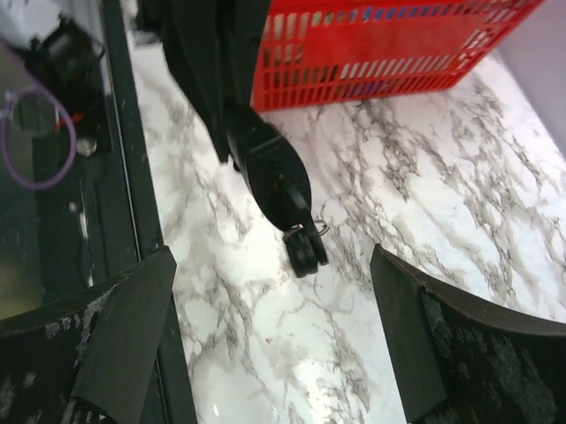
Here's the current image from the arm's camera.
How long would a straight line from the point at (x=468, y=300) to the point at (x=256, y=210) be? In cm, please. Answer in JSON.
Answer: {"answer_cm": 44.6}
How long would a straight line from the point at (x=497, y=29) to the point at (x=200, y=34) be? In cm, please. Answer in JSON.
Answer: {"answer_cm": 50.8}
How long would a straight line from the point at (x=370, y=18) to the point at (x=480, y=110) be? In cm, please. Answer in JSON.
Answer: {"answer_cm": 34.1}
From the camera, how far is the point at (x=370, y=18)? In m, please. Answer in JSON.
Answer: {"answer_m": 0.426}
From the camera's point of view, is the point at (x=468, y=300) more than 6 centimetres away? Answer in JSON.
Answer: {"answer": true}
